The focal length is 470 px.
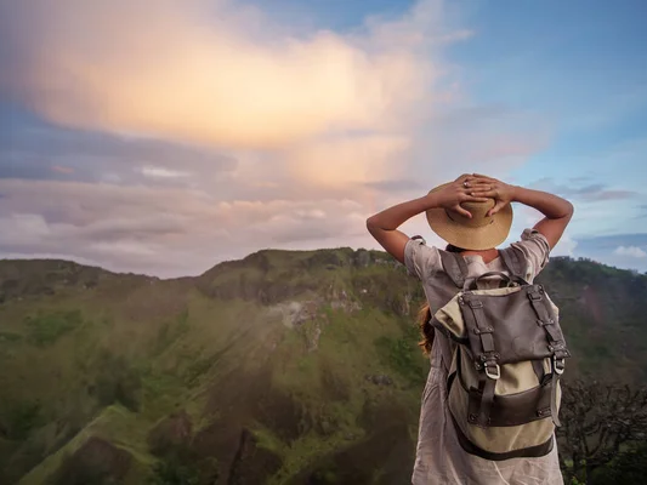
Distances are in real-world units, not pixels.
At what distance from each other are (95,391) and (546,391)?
71.8 ft

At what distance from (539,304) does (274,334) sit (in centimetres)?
1996

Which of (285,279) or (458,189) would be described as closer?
(458,189)

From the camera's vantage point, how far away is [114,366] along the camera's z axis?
794 inches

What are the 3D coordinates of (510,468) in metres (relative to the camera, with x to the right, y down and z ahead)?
(0.73, 0.89, 1.86)

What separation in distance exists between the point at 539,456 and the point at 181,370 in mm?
20248

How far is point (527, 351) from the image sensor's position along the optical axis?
165 cm

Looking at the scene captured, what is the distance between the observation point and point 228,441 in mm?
22019

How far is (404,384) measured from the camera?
20717mm

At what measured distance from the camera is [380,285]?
2258cm

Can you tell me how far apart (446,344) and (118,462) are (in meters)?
23.1

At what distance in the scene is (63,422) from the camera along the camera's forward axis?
64.3 ft

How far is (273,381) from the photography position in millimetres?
21354

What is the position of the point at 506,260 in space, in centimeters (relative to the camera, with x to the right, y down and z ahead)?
(80, 8, 207)

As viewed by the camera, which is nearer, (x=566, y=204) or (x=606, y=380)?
(x=566, y=204)

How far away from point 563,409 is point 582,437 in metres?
0.91

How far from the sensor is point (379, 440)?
67.3 feet

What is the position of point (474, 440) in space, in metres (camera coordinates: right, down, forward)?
(0.55, 0.73, 1.75)

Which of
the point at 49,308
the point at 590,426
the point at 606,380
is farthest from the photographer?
the point at 49,308

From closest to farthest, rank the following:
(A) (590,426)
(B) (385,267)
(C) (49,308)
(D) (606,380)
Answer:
(A) (590,426) → (D) (606,380) → (C) (49,308) → (B) (385,267)

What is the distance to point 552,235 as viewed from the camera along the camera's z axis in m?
2.28

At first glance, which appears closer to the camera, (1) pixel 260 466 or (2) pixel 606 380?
(2) pixel 606 380

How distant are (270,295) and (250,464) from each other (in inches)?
304
